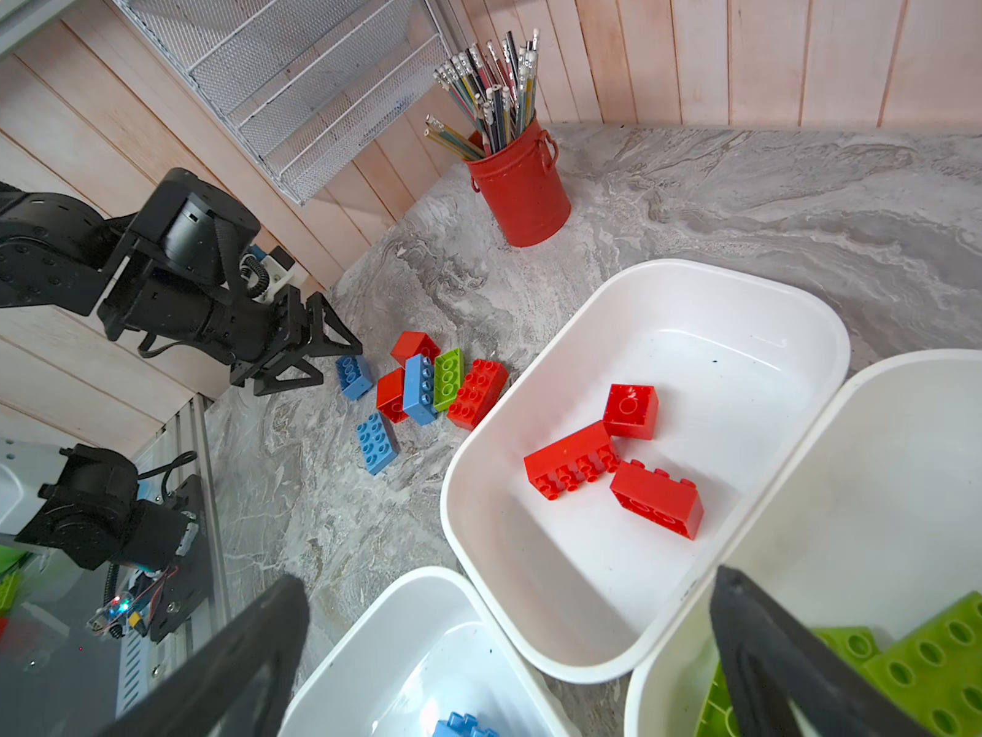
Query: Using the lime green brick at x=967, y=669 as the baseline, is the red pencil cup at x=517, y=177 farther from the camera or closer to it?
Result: farther
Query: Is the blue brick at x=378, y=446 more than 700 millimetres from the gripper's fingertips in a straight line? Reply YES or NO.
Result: NO
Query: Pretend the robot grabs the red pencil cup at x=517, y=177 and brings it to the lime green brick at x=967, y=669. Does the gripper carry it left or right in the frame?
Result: right
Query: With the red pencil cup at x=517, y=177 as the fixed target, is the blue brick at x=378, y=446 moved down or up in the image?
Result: up
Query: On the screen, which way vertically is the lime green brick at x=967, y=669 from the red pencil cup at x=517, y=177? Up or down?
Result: down
